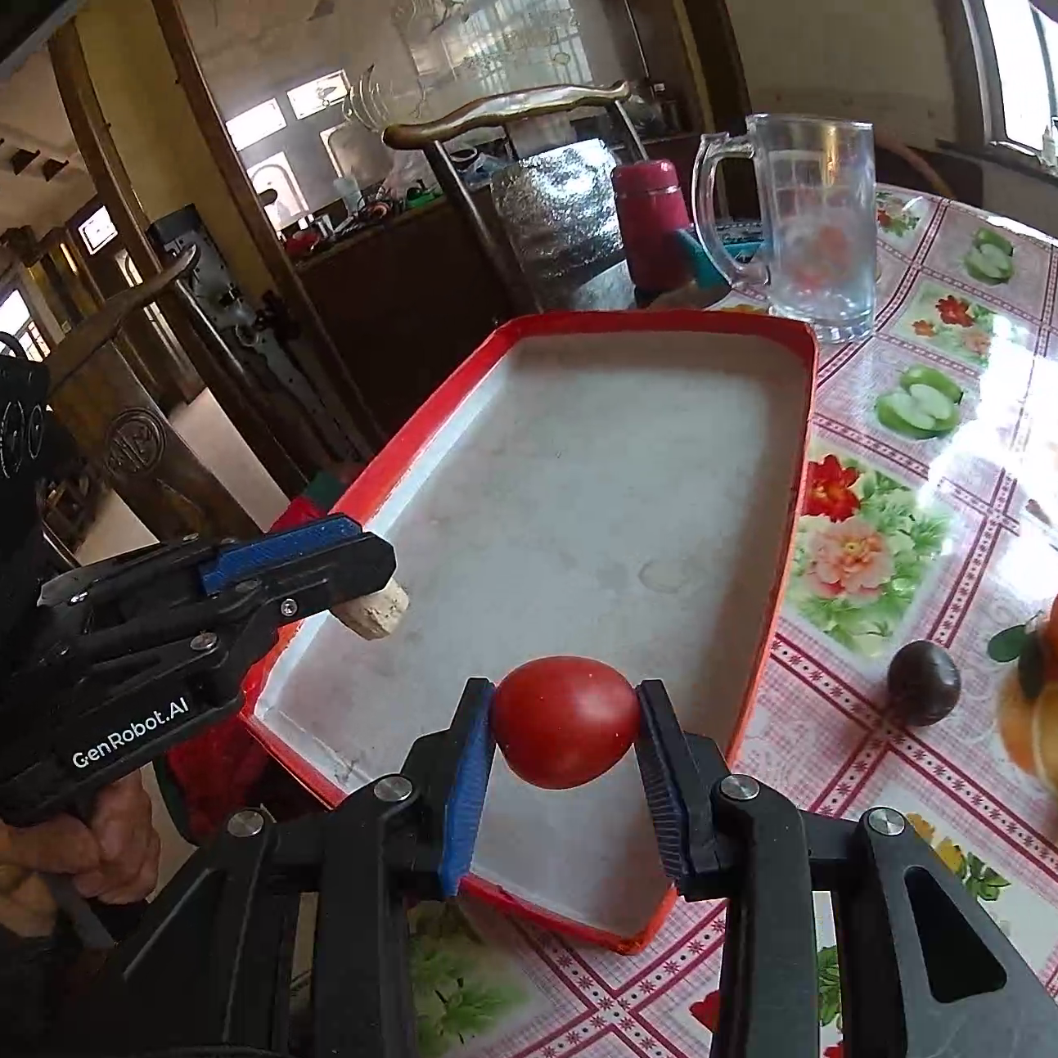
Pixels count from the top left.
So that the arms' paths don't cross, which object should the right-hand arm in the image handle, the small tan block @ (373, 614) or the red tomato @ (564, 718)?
The red tomato

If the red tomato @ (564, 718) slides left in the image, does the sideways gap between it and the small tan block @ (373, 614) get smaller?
Yes

